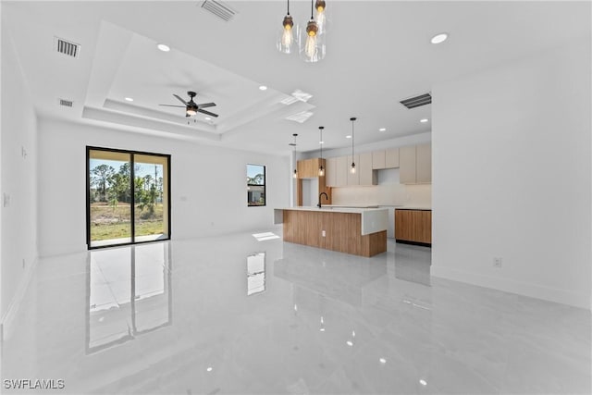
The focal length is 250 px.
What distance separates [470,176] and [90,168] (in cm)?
735

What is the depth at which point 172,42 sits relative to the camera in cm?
259

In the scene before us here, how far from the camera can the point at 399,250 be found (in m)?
5.45

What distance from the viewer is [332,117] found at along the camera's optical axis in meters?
5.09

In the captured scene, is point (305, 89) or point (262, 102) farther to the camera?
point (262, 102)

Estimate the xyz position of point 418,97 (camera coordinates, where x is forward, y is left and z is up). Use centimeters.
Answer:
(409, -200, 163)

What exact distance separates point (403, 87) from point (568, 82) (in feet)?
5.65

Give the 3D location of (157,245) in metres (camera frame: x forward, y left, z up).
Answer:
(5.94, 3.28, -1.14)

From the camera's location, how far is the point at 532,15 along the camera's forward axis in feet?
7.35

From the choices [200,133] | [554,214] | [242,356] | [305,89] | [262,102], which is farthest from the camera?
[200,133]

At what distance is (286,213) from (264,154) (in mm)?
3371

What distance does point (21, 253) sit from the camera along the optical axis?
317cm

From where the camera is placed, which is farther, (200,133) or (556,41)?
(200,133)

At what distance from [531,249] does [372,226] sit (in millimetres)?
2260

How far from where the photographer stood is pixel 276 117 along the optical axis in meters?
5.21

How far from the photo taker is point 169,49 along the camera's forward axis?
301 centimetres

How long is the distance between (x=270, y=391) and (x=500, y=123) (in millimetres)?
3750

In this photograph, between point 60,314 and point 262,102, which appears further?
point 262,102

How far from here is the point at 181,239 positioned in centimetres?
685

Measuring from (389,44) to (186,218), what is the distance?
6398 millimetres

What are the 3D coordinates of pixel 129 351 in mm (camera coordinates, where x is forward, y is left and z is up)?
(1936, 1284, -1195)

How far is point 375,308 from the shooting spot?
2625mm

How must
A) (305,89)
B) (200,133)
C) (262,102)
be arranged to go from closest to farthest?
(305,89) < (262,102) < (200,133)
